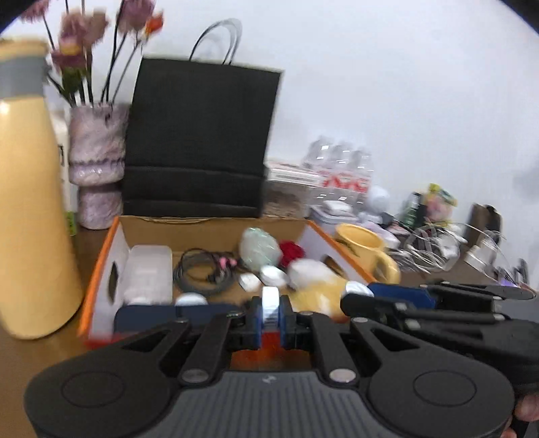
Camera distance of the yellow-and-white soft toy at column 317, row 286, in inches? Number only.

11.7

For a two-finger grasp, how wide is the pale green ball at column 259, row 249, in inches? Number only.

2.7

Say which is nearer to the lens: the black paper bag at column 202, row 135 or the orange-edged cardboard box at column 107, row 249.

orange-edged cardboard box

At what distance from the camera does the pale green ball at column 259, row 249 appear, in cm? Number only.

36.9

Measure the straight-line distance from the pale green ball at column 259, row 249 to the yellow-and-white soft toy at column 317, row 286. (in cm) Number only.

11.0

